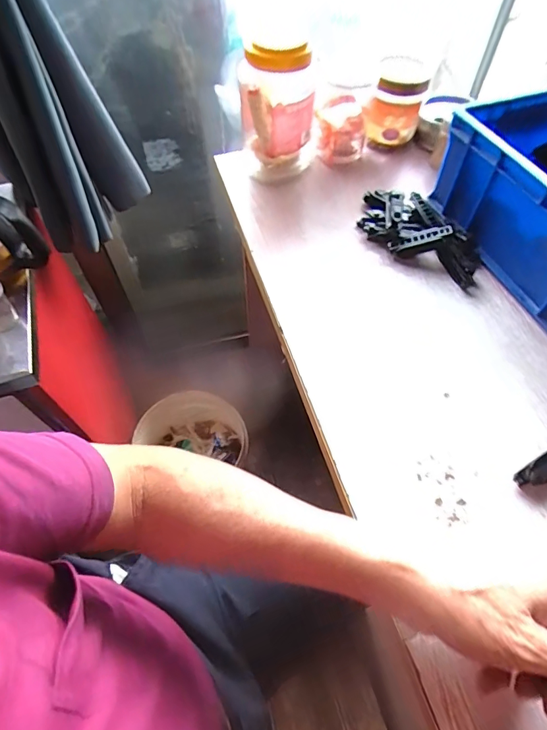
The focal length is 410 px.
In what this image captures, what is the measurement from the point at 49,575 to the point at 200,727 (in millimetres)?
173

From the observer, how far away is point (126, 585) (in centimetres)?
42.4

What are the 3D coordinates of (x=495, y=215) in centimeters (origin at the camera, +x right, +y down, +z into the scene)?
(25.9, -17.4, 47.5)

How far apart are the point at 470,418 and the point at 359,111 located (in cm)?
49.3

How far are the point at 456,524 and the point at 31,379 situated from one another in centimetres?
51.1

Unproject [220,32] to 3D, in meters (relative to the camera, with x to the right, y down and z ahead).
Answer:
(-0.107, -0.671, 0.823)

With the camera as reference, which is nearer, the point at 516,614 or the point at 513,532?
the point at 516,614

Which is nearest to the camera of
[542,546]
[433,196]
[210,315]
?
[542,546]

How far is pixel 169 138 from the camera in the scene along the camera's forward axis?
1.105m

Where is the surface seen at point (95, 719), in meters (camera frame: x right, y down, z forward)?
(-0.106, 0.210, 0.242)

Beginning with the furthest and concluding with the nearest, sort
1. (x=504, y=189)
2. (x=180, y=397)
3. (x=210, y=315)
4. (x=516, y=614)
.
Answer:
(x=210, y=315), (x=180, y=397), (x=504, y=189), (x=516, y=614)

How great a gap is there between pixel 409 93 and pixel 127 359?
1093mm

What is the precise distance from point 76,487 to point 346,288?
0.380 meters

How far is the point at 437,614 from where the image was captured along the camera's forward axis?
0.249 meters

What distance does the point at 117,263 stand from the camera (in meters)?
1.320

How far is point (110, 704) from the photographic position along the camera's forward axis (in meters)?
0.262

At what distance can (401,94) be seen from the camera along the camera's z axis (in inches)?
22.72

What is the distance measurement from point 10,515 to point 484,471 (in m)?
0.375

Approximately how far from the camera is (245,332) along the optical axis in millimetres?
1315

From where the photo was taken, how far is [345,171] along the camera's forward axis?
625mm

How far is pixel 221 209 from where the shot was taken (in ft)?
3.753

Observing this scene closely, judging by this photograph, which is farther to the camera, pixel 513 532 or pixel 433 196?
pixel 433 196

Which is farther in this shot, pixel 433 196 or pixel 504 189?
pixel 433 196
